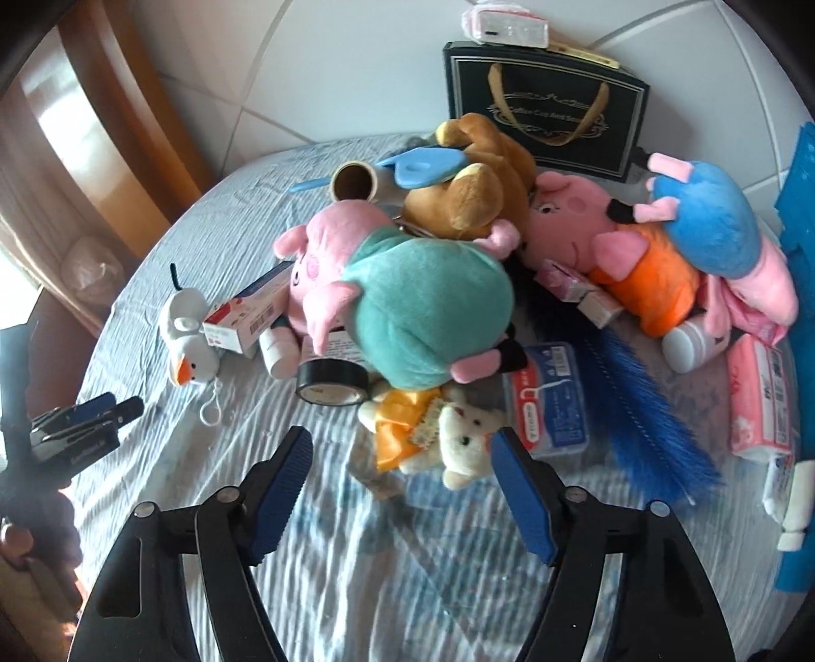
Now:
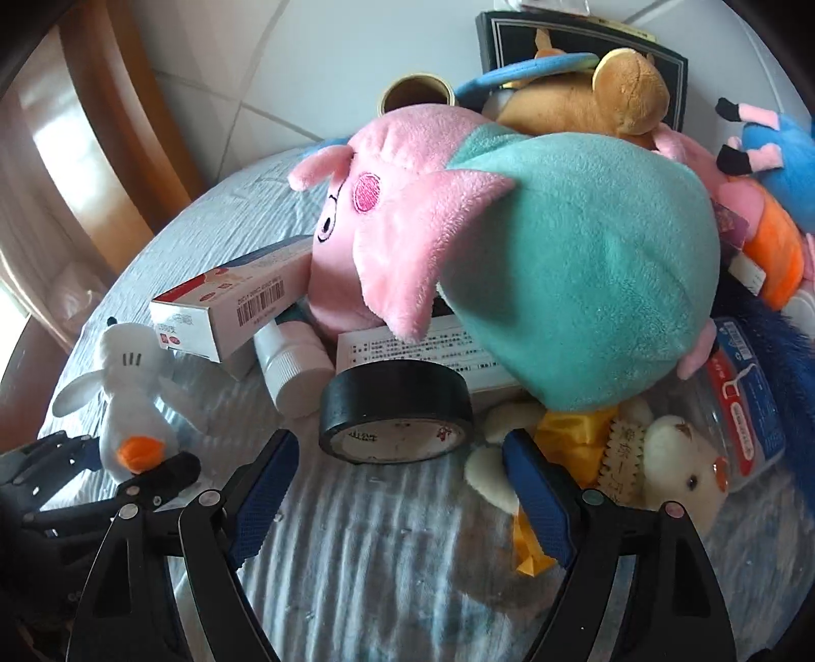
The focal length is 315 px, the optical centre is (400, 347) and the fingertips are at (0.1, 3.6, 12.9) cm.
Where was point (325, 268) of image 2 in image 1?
[296, 300]
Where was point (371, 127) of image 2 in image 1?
[316, 224]
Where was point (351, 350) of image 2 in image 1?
[309, 345]
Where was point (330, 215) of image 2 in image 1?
[298, 270]
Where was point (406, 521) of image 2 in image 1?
[330, 436]
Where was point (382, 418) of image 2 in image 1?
[324, 383]
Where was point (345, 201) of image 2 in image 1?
[304, 267]
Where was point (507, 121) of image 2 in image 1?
[407, 207]
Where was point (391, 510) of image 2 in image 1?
[324, 430]
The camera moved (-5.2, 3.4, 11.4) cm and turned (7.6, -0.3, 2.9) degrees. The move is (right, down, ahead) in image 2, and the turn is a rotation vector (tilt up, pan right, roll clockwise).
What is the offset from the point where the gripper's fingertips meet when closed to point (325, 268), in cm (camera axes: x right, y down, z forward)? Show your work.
Same point in image 1: (296, 300)
Lens distortion: small
Corrected for the turn = (296, 300) rotated by (-7.6, 0.3, -2.9) degrees = (298, 347)
Disparity in y = 347 − 268 = 79 px
Pixels from centre = 347 − 347 = 0 px
Depth = (focal length × move down − pixels from centre × move ahead) / disparity = (315 × 3.4 − 0 × 11.4) / 79 = (1071 − 0) / 79 = 1071 / 79 = 13.6 cm
Right of the camera ≈ -3.4 cm
Down from the camera ≈ -3.6 cm
From the fingertips = (right, down, depth) − fingertips = (-3.4, -3.6, 13.6) − (0.1, 3.6, 12.9) = (-3.5, -7.2, 0.7) cm
Between the fingers? no
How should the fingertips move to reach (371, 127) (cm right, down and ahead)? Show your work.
Same point in image 1: (316, 224)
Lens distortion: too large to triangulate
Estimated depth ≈ 11.0 cm
Right of the camera ≈ -1.2 cm
Down from the camera ≈ -9.4 cm
From the fingertips = (right, down, depth) − fingertips = (-1.2, -9.4, 11.0) − (0.1, 3.6, 12.9) = (-1.3, -13.0, -1.9) cm
Between the fingers? no
